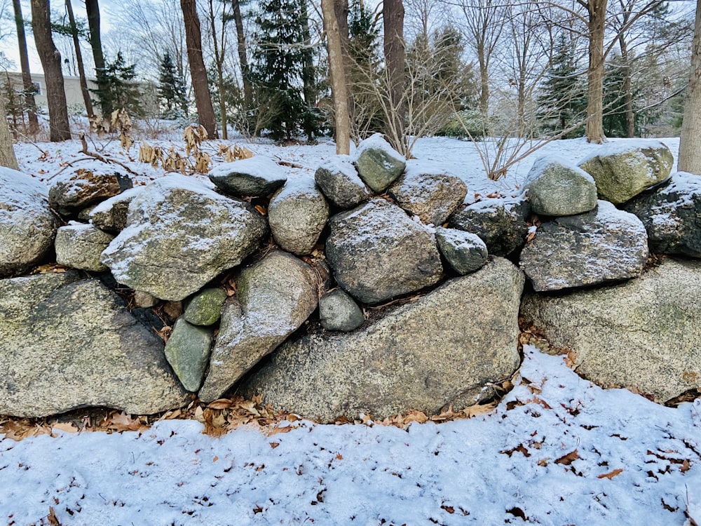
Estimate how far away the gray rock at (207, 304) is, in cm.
265.2
